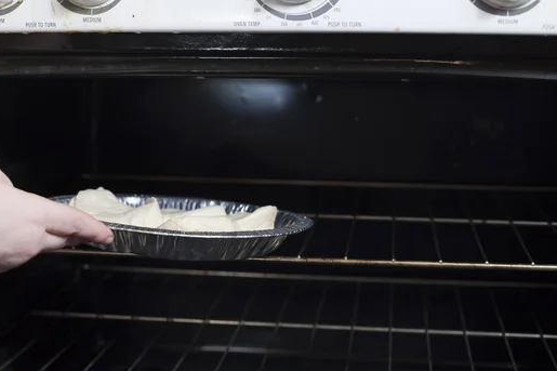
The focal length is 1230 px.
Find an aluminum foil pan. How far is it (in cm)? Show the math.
Position in the image: (198, 240)
Opposite edges: (53, 199), (306, 229)
Size in the image = sqrt((306 - 53)^2 + (229 - 199)^2) = 255 px
Physical size: about 21.5 cm
Distance from the camera = focal length * physical size / size in the image = 1230 * 21.5 / 255 = 103.7 cm
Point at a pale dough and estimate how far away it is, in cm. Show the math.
Position in the image: (170, 217)
Opposite edges: (70, 204), (274, 224)
Size in the image = sqrt((274 - 70)^2 + (224 - 204)^2) = 205 px
Physical size: about 18.4 cm
Distance from the camera = focal length * physical size / size in the image = 1230 * 18.4 / 205 = 110.4 cm
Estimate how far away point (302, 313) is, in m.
1.35
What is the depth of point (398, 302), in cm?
135.1
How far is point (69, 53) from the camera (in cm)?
100.6
